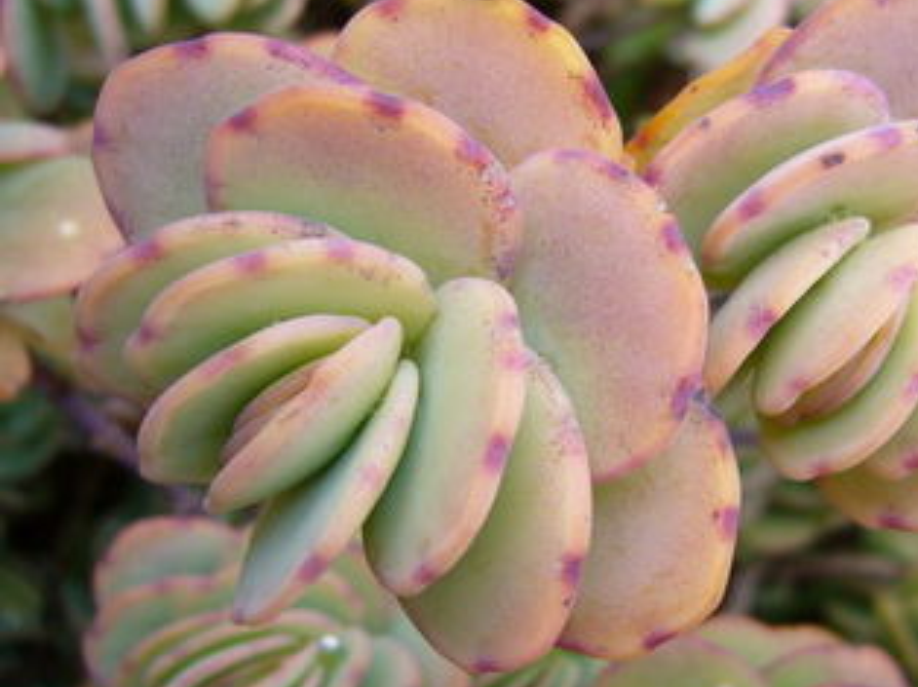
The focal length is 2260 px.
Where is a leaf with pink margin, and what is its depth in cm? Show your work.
Location: (609, 302)
Edges: (568, 150), (650, 457)
Span in the image = √((650 − 568)² + (457 − 150)²) = 318 px
Real span ≈ 3.1 cm
Distance from the camera = focal length × real span / span in the image = 2260 × 3.1 / 318 = 22.0 cm
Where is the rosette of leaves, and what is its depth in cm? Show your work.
Location: (416, 325)
Edges: (171, 51), (685, 624)
Span in the image = √((685 − 171)² + (624 − 51)²) = 770 px
Real span ≈ 7.5 cm
Distance from the camera = focal length × real span / span in the image = 2260 × 7.5 / 770 = 22.0 cm
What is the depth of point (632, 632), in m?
0.23
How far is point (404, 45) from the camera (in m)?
0.23
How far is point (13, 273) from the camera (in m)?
0.29
